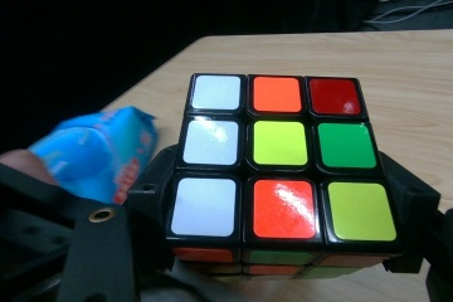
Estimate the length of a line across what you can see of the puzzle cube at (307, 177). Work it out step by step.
Physical span ≈ 5.9 cm
Edge pixels: (175, 175), (385, 179)
Span in pixels = √((385 − 175)² + (179 − 175)²) = 210 px
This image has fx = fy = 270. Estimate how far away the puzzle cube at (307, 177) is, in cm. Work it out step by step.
Distance from the camera = focal length × physical span ÷ span in pixels = 270 × 5.9 ÷ 210 = 7.6 cm
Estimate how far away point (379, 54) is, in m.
0.354
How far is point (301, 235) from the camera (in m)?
0.067
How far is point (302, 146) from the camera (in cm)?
8.1
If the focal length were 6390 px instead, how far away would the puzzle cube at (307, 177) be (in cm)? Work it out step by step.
Distance from the camera = focal length × physical span ÷ span in pixels = 6390 × 5.9 ÷ 210 = 179.5 cm
